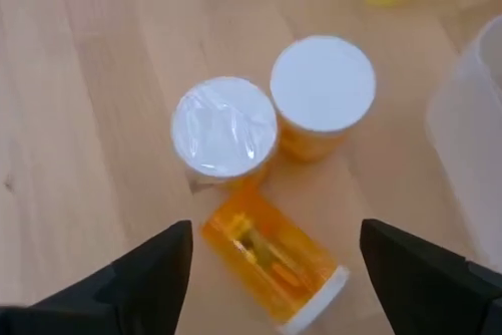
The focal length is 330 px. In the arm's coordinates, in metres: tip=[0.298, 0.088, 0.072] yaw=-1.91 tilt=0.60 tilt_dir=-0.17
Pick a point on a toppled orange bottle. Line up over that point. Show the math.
Toppled orange bottle: at (274, 258)
Going straight down, the gripper lands at: (283, 242)
Error right in the picture ≈ -0.005 m
Error up in the picture ≈ -0.007 m
Picture right, in the arm's axes = (cos(yaw), sin(yaw)) = (cos(-1.91), sin(-1.91)) = (-0.333, -0.943)
Picture up, in the arm's axes = (-sin(yaw), cos(yaw)) = (0.943, -0.333)
Move = error right × picture right + error up × picture up = -0.005 × (-0.333, -0.943) + (-0.007) × (0.943, -0.333) = (-0.005, 0.007) m
New position = tip + move = (0.298, 0.088) + (-0.005, 0.007) = (0.293, 0.095) m
Distance to move = √((-0.005)² + 0.007²) = 0.009 m
Lined up before the move (within 0.02 m)? 0.009 < 0.02, so yes
